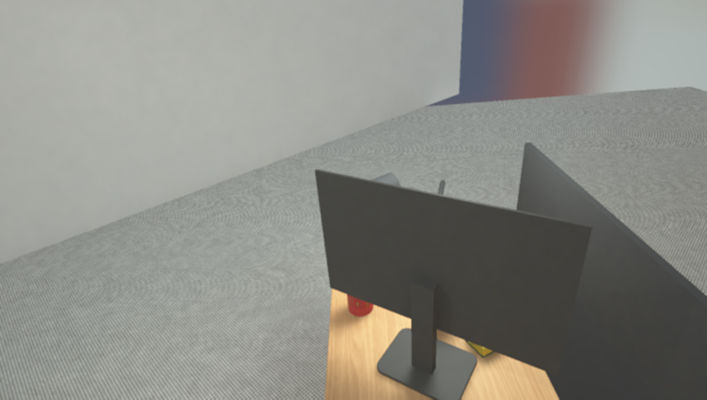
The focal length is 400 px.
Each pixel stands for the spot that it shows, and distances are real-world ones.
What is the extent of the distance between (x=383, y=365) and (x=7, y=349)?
2.266 m

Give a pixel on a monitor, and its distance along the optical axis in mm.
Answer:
(452, 277), 865 mm

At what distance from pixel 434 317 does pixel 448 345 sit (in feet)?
0.686

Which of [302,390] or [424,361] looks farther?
[302,390]

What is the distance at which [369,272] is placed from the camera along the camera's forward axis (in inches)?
39.50

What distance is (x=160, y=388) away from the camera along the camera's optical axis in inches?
73.68

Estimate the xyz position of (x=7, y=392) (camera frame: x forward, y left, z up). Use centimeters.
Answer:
(192.0, 163.8, -91.1)

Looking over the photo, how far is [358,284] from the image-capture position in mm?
1047

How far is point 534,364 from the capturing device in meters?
0.846

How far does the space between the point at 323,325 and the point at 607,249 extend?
149.5 centimetres

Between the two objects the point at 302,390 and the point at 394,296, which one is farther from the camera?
the point at 302,390

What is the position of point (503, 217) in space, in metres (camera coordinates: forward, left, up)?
(0.740, -0.273, -0.033)

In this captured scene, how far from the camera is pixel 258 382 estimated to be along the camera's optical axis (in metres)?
1.859

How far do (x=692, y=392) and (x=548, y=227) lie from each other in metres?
0.430

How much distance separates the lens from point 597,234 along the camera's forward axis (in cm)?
103.0

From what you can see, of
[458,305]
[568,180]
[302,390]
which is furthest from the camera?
[302,390]

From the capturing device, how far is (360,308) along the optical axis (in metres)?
1.188

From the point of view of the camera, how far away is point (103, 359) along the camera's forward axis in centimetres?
205.2
